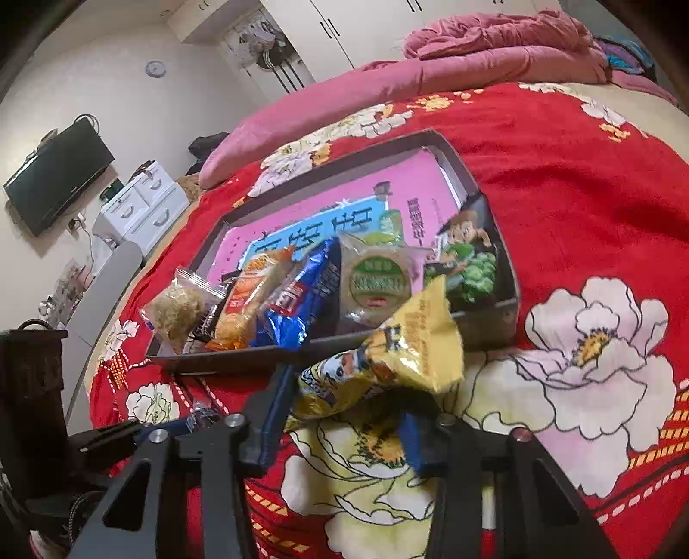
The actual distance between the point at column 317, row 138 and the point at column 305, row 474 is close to 555 millimetres.
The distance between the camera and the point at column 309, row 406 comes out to 108 millimetres.
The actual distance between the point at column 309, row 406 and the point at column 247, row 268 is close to 136 millimetres.
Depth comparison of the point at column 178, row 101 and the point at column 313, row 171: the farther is the point at column 178, row 101.
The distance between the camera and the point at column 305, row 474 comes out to 111 millimetres.
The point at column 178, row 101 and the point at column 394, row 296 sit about 2824 millimetres from each other.
